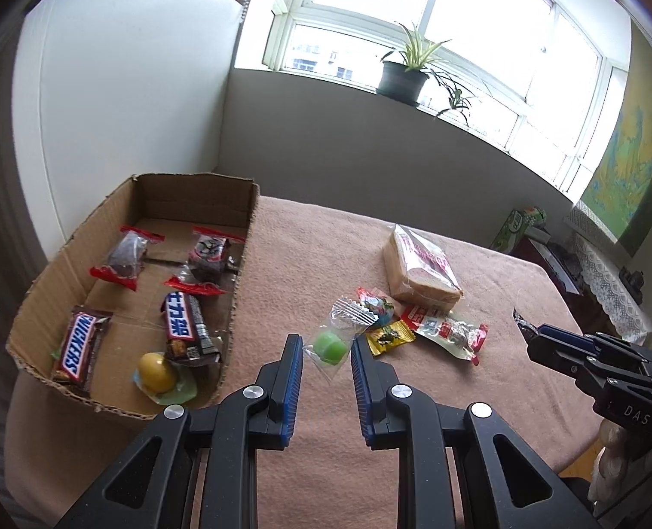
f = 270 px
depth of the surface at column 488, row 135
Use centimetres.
about 136.5 cm
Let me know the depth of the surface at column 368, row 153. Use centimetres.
about 74.6 cm
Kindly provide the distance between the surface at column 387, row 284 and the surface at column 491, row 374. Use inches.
about 6.4 in
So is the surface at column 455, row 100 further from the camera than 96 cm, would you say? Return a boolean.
false
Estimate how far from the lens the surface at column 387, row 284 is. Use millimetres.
about 301 mm
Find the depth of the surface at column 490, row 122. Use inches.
about 51.5 in
